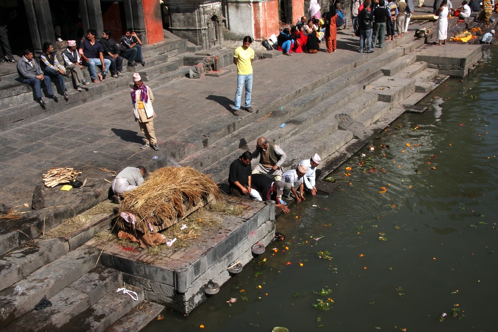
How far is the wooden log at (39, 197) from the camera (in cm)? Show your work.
Edges: (38, 185), (38, 209)
Real size: about 36.8 cm
Size in the image = 209 - 185 = 24 px
Focal length: about 490 px
Distance from the camera = focal length * real size / size in the image = 490 * 36.8 / 24 = 751.3 cm
